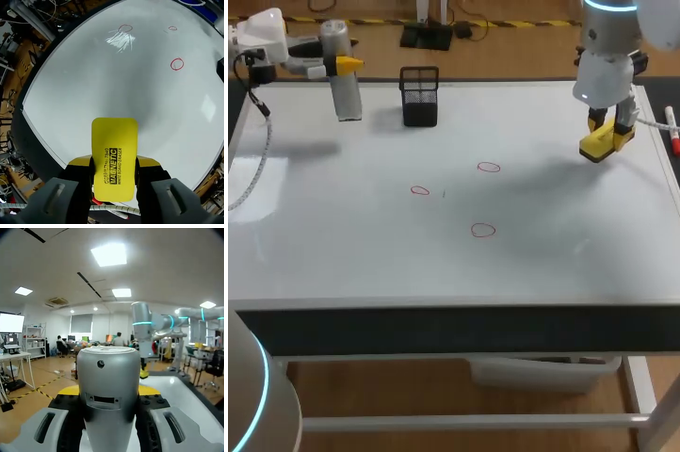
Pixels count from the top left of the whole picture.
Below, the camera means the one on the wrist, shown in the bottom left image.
When you look at this photo, can you tell me which of the two, the probe seen at (107, 368) or the spot at (39, 386), is positioned farther away from the camera that took it? -> spot at (39, 386)
Kindly provide the distance between the probe seen at (107, 368) and the spot at (186, 375). (Unit: m) Digits only. -> 2.51
closer one? the spot at (70, 330) / the spot at (60, 367) -> spot at (60, 367)
Please determine how far apart the spot at (39, 386) and the spot at (70, 330) are. (Unit: m) Digits only. -> 4.26
Is the distance from the camera to the spot at (105, 271) greater than the distance to the spot at (92, 404)? True or false? -> True.
Determine whether the spot at (182, 333) is located at a distance greater than 3 meters from the camera. True or false? -> False.
What distance separates the spot at (186, 375) from the camera? (Unit: m) Digits only. -> 1.69
How far are the spot at (182, 333) and the spot at (105, 271) from each other? (Unit: m) Digits only. -> 2.25
